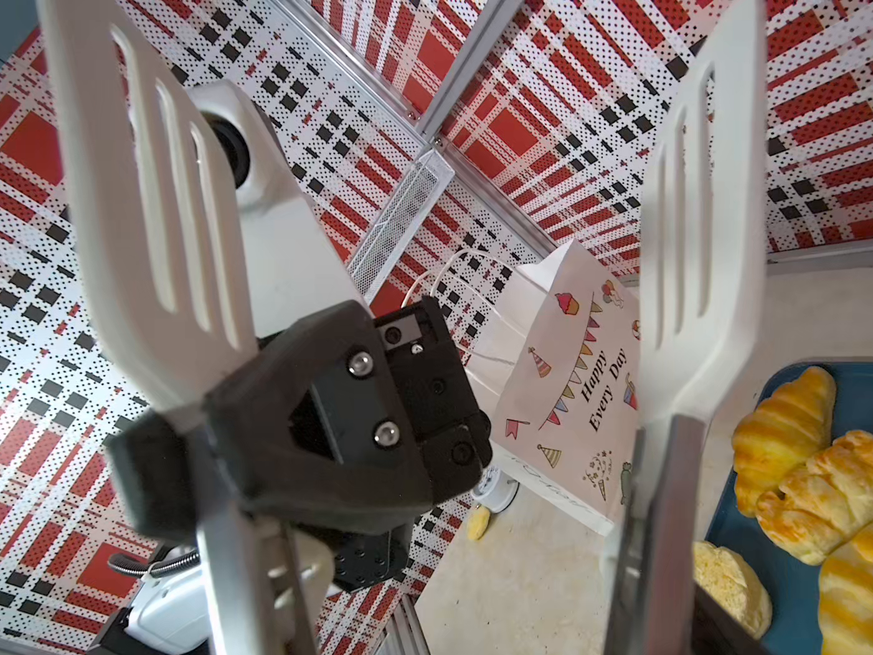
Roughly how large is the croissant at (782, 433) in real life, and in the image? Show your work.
Real size: about 12.4 cm
Endpoints: (736, 478), (834, 384)
Size in the image = sqrt((834 - 736)^2 + (478 - 384)^2) = 136 px
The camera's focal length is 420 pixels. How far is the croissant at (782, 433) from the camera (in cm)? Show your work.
Distance from the camera = focal length * real size / size in the image = 420 * 12.4 / 136 = 38.3 cm
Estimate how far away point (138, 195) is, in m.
0.069
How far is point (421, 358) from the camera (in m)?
0.147
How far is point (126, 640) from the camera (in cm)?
31.0
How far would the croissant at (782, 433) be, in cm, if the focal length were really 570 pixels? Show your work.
Distance from the camera = focal length * real size / size in the image = 570 * 12.4 / 136 = 52.0 cm
